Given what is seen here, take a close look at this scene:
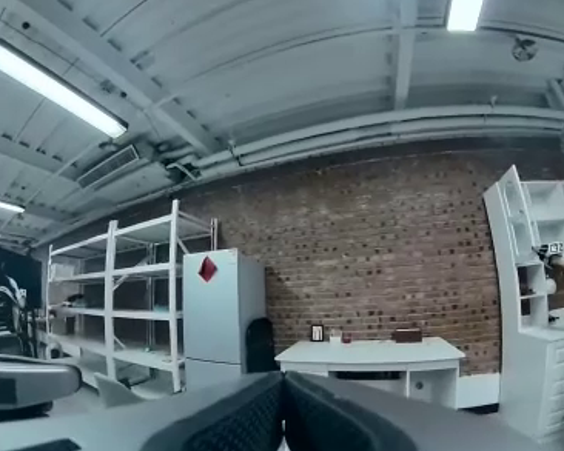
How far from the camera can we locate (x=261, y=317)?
178.0 cm

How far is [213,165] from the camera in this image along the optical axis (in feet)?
7.754

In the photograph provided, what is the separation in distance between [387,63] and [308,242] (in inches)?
65.40

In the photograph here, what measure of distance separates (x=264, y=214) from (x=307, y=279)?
0.781 meters

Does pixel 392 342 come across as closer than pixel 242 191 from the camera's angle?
Yes

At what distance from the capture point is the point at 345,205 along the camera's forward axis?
6.851 ft

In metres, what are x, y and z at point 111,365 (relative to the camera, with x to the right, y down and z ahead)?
(-1.734, 1.349, 1.754)

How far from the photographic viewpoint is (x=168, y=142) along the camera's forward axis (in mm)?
2465

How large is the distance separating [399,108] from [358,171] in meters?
0.676

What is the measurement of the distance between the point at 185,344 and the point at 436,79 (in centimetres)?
305.6

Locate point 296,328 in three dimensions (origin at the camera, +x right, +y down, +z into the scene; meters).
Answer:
(0.132, 0.917, 1.931)

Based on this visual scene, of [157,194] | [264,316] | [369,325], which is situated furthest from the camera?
[157,194]

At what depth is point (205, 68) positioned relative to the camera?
5.477 feet

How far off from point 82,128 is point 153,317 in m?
2.095

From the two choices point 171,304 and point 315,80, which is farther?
point 315,80

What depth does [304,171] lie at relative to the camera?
7.613 feet

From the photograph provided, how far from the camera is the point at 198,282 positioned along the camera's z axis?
1.668 meters

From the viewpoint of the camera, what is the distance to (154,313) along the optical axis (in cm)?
170.5

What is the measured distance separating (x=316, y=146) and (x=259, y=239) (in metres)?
1.022

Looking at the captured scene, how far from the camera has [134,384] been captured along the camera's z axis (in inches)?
76.43

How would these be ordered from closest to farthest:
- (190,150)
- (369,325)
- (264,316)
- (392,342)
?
(392,342)
(369,325)
(264,316)
(190,150)

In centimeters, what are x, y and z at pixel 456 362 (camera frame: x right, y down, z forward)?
(103.0, 76.2, 101.1)
